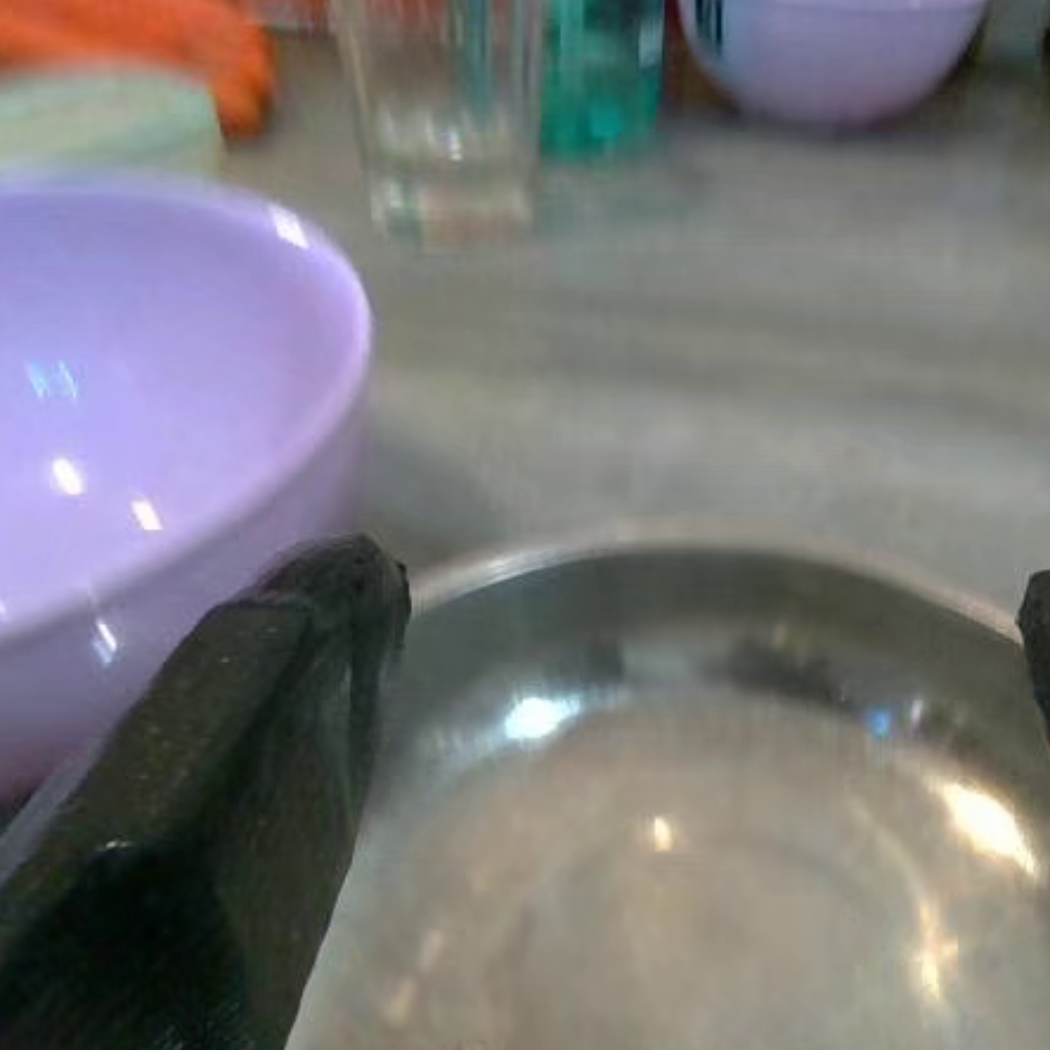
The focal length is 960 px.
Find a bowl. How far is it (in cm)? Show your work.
Pixel: (819, 53)
Edge pixels: (694, 54), (963, 54)
Span in pixels = 963 − 694 = 269 px
Physical span ≈ 10.7 cm
Depth = focal length × physical span / span in pixels = 960 × 10.7 / 269 = 38.2 cm
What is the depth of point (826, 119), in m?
0.396
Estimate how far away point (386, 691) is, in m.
0.098
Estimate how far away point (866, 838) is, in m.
0.152
